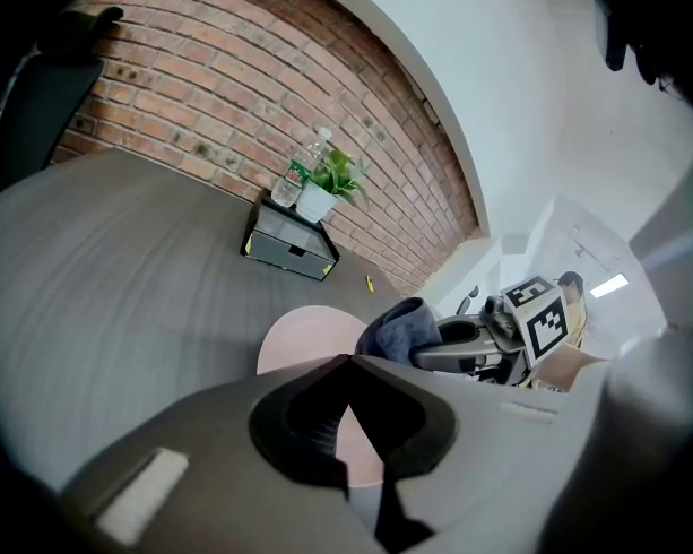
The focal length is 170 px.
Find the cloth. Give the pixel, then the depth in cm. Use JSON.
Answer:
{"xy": [395, 326], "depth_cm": 18.0}

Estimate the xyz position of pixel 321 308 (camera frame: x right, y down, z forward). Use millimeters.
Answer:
(-42, 53, 283)

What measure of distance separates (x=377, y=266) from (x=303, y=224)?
1.831 feet

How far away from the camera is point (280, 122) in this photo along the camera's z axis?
372mm

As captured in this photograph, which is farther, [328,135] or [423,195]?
[423,195]

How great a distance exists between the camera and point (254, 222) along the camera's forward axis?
274mm

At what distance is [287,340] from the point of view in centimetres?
21.6

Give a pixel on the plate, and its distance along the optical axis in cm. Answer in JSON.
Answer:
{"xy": [306, 336], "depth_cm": 24.8}

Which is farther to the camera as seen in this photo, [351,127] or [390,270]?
[390,270]

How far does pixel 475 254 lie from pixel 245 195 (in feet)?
4.716

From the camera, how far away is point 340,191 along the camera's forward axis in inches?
17.66

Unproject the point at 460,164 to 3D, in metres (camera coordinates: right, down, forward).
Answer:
(0.548, -0.538, 0.630)

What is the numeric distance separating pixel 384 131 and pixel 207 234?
64.0cm

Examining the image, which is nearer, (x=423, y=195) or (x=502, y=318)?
(x=502, y=318)

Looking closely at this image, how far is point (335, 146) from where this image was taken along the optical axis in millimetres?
476

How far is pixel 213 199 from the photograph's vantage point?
363 mm

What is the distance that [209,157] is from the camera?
35.1cm

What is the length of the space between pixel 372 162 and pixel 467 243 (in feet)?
3.454

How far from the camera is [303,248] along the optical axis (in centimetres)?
34.4
